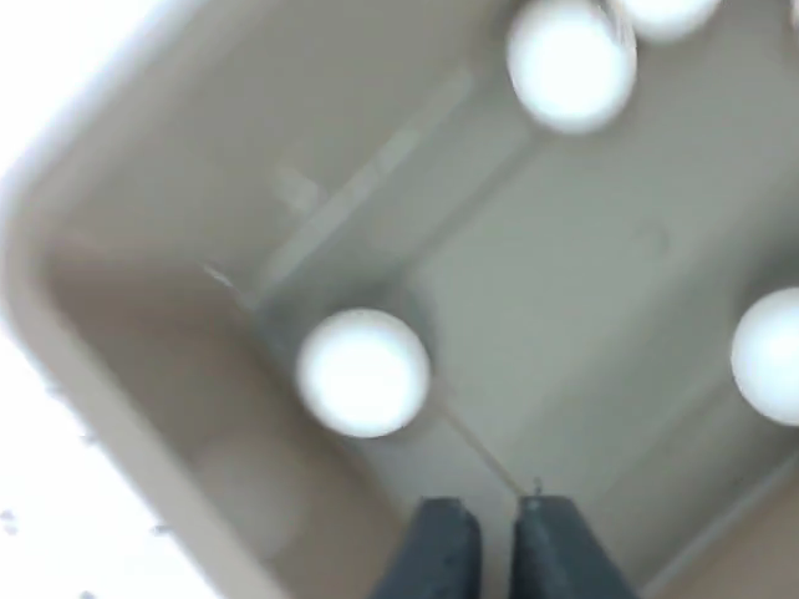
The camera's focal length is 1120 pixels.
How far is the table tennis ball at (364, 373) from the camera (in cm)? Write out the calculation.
Physical size: about 3.8 cm
Edge pixels: (296, 373), (429, 373)
Size in the image = 429 - 296 = 133 px
Distance = focal length * physical size / size in the image = 1120 * 3.8 / 133 = 32.0 cm
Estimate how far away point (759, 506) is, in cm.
30.9
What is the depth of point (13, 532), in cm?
34.9
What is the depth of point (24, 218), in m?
0.254
